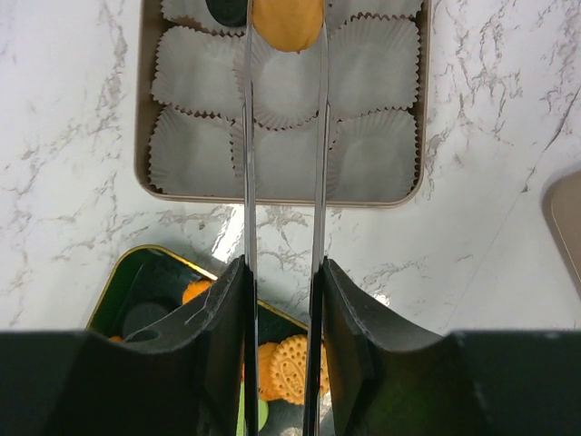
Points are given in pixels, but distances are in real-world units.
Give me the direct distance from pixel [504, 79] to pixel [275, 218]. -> 0.198 metres.
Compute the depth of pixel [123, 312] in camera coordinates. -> 0.287 metres.
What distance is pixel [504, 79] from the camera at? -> 0.258 metres.
